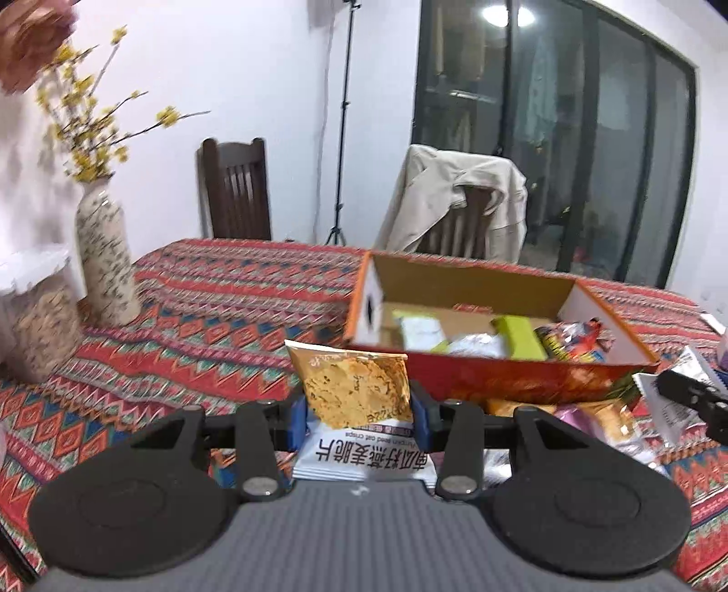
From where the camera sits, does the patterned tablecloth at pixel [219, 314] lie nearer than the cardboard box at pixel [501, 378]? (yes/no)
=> no
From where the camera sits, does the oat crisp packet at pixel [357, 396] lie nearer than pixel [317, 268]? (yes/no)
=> yes
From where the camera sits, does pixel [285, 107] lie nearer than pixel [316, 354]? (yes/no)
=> no
